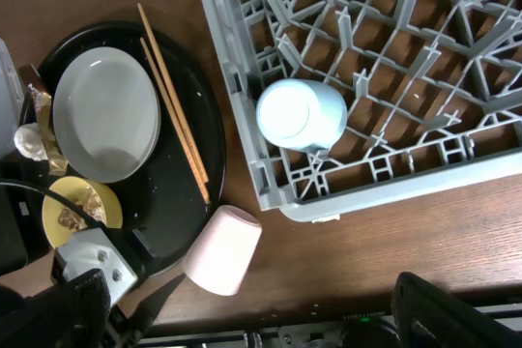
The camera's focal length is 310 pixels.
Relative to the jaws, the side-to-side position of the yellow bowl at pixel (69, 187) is 259 mm left.
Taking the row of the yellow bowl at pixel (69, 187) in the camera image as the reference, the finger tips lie below it.
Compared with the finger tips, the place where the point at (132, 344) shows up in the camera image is lower.
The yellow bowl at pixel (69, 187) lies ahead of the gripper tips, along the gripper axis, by 330 mm.
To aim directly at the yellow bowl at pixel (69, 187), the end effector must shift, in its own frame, down.
